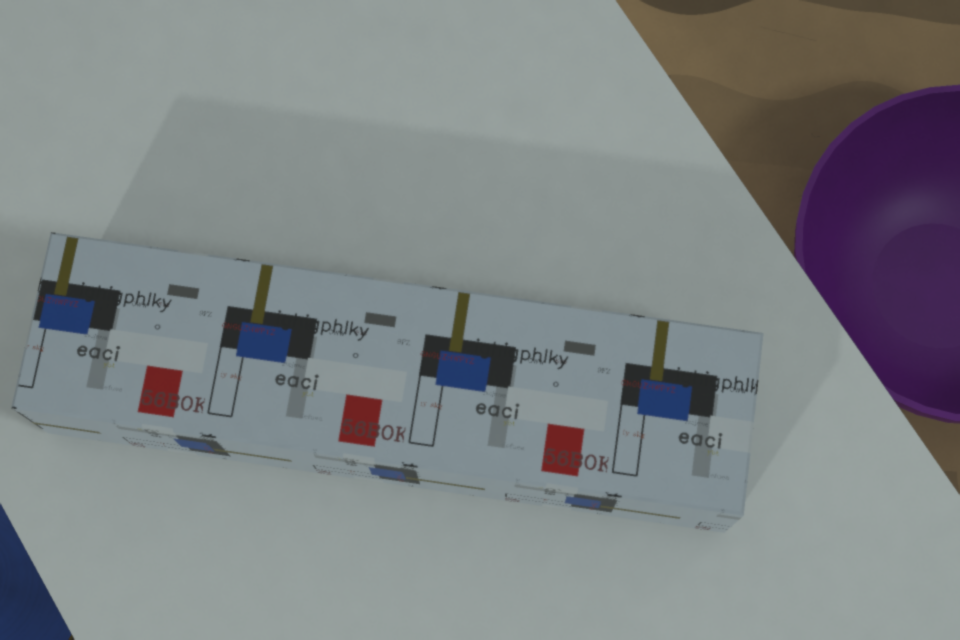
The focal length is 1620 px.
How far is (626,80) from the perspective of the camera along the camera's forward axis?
47.3 centimetres

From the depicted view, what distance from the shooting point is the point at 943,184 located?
76.4cm

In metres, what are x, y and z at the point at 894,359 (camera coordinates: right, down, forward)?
(0.191, 0.018, 0.747)

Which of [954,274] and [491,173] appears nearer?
[491,173]

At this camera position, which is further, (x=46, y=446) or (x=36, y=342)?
(x=46, y=446)

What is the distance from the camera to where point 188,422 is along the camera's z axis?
1.349ft

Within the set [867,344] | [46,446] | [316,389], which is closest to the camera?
[316,389]

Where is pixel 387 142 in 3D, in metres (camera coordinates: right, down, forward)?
(-0.027, -0.051, 0.469)

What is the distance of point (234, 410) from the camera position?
412 mm

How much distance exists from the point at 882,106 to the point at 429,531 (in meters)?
0.372

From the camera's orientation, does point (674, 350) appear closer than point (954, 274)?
Yes

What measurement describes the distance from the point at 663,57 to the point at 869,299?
0.508 ft

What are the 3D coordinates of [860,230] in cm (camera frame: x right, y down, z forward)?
(17.9, -4.2, 76.2)

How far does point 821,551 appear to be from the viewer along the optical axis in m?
0.438

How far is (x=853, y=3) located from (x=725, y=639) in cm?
45.5

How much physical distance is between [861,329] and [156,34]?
395mm

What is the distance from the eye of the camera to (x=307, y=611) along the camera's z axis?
1.429 feet

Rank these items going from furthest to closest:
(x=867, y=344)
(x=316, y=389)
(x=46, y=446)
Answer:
1. (x=867, y=344)
2. (x=46, y=446)
3. (x=316, y=389)

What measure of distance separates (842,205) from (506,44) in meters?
0.321

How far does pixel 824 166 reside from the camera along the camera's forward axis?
71.8 centimetres

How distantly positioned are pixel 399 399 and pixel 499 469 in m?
0.031

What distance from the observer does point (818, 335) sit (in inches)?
17.85

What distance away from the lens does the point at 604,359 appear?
1.360ft
